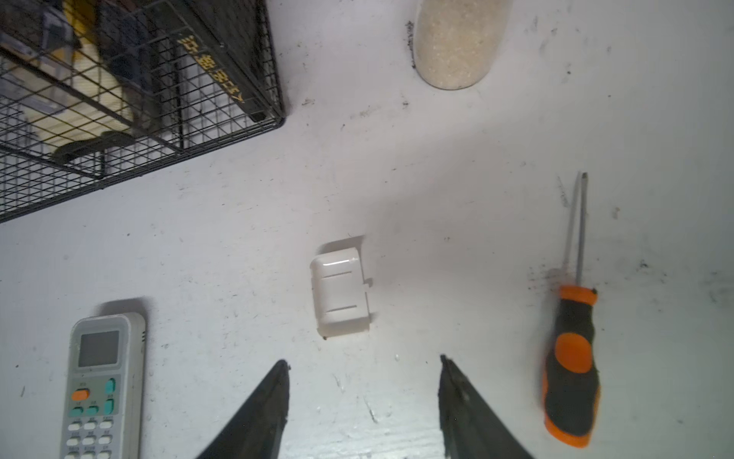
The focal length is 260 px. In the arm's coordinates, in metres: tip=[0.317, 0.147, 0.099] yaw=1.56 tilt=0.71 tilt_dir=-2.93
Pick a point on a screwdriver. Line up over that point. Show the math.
Screwdriver: at (572, 393)
Where the gripper would land: (385, 331)
Offset right in the image ≈ 0.102 m
Offset up in the image ≈ -0.025 m
Image right, in the arm's axes = (cos(yaw), sin(yaw)) = (cos(1.56), sin(1.56)) = (0.011, 1.000)
Image up, in the arm's axes = (-sin(yaw), cos(yaw)) = (-1.000, 0.011)
Move = offset right × image right + offset up × image up = 0.102 × (0.011, 1.000) + (-0.025) × (-1.000, 0.011) = (0.026, 0.102) m
New position = tip + move = (0.317, 0.147) + (0.026, 0.102) = (0.343, 0.249) m
Distance to move = √(0.026² + 0.102²) = 0.105 m
Lined up already (within 0.02 m)? 0.105 ≥ 0.02, so no
